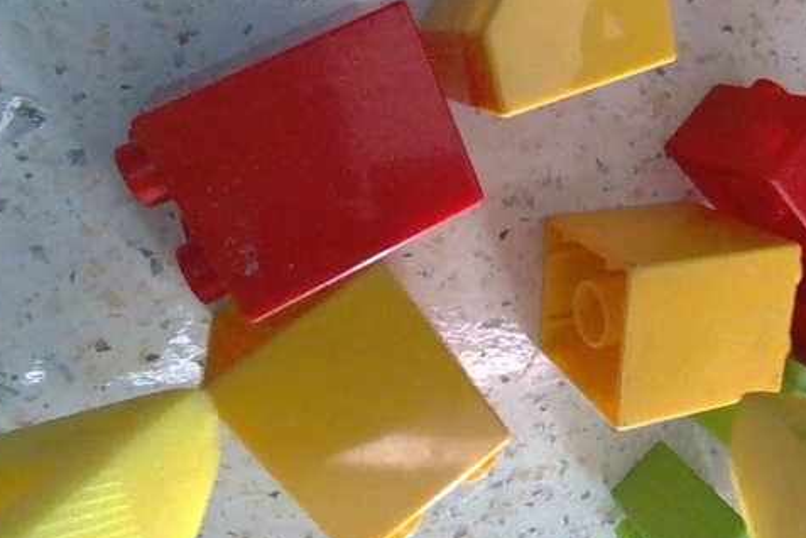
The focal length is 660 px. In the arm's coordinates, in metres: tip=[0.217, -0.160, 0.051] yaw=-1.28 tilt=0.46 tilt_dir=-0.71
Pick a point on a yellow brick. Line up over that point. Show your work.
Yellow brick: at (355, 408)
Where the gripper would land: (449, 394)
Gap right in the image ≈ -0.015 m
Gap up in the image ≈ 0.000 m
Image right, in the arm's axes = (cos(yaw), sin(yaw)) = (cos(-1.28), sin(-1.28)) = (0.287, -0.958)
Image up, in the arm's axes = (-sin(yaw), cos(yaw)) = (0.958, 0.287)
Move = gap right × image right + gap up × image up = -0.015 × (0.287, -0.958) + 0.000 × (0.958, 0.287) = (-0.004, 0.014) m
Target = tip + move = (0.217, -0.160) + (-0.004, 0.014) = (0.213, -0.146) m
Length of the move = √((-0.004)² + 0.014²) = 0.015 m
Lined up already (within 0.02 m)? 0.015 < 0.02, so yes
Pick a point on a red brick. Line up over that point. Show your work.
Red brick: at (301, 158)
Where the gripper would land: (449, 394)
Gap right in the image ≈ -0.020 m
Gap up in the image ≈ 0.037 m
Image right, in the arm's axes = (cos(yaw), sin(yaw)) = (cos(-1.28), sin(-1.28)) = (0.287, -0.958)
Image up, in the arm's axes = (-sin(yaw), cos(yaw)) = (0.958, 0.287)
Move = gap right × image right + gap up × image up = -0.020 × (0.287, -0.958) + 0.037 × (0.958, 0.287) = (0.030, 0.030) m
Target = tip + move = (0.217, -0.160) + (0.030, 0.030) = (0.247, -0.130) m
Length of the move = √(0.030² + 0.030²) = 0.042 m
Lined up already (within 0.02 m)? 0.042 ≥ 0.02, so no
